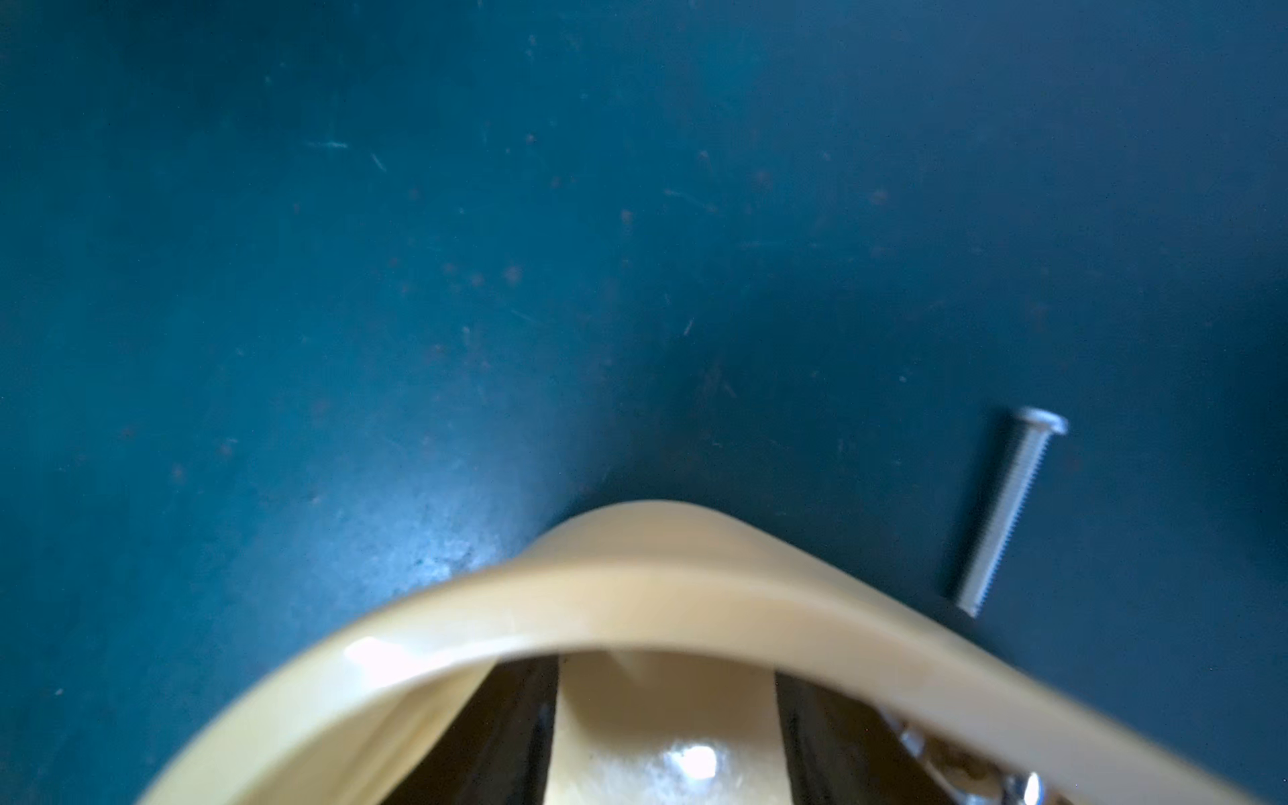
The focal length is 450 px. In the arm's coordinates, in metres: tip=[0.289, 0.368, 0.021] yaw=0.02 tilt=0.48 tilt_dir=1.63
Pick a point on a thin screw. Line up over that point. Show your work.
Thin screw: at (1044, 423)
Going straight down, the gripper lands at: (657, 640)
Error right in the picture ≈ 0.084 m
Error up in the picture ≈ 0.045 m
Picture right, in the arm's axes = (cos(yaw), sin(yaw)) = (cos(0.02), sin(0.02)) = (1.000, 0.020)
Picture up, in the arm's axes = (-sin(yaw), cos(yaw)) = (-0.020, 1.000)
Move = error right × picture right + error up × picture up = 0.084 × (1.000, 0.020) + 0.045 × (-0.020, 1.000) = (0.083, 0.047) m
Goal = tip + move = (0.289, 0.368) + (0.083, 0.047) = (0.372, 0.415) m
Distance to move = √(0.083² + 0.047²) = 0.095 m
Already lined up (within 0.02 m)? 0.095 ≥ 0.02, so no
